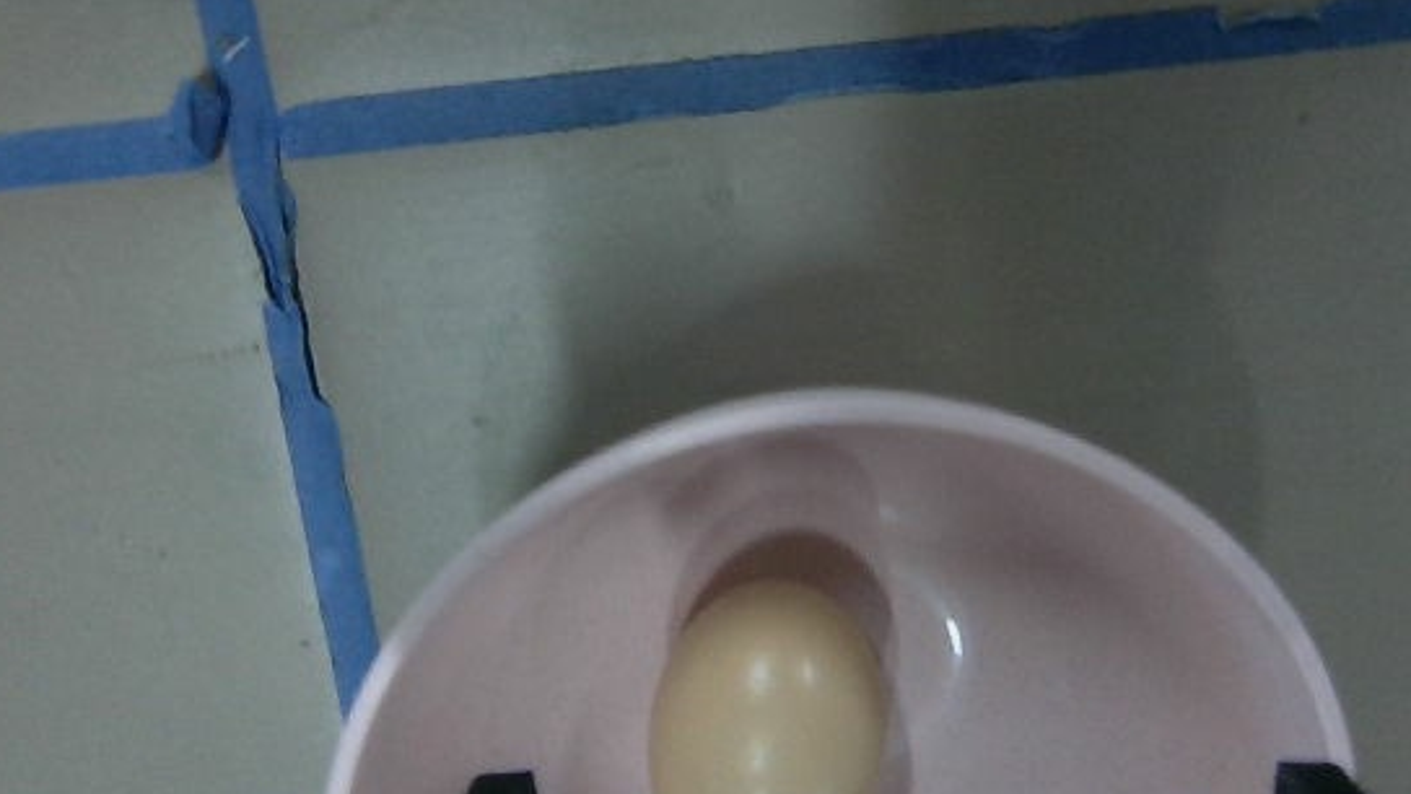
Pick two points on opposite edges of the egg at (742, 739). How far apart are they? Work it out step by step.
Physical size ~ 4.0 cm
Edge pixels: (649, 739), (883, 739)
Size in the image = 883 - 649 = 234 px
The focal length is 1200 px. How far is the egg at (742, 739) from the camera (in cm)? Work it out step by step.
Depth = focal length * physical size / size in the image = 1200 * 4.0 / 234 = 20.5 cm
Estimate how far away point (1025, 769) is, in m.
0.230
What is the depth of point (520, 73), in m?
0.214
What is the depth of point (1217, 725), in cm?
19.7
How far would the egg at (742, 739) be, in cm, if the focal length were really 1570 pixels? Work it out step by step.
Depth = focal length * physical size / size in the image = 1570 * 4.0 / 234 = 26.8 cm
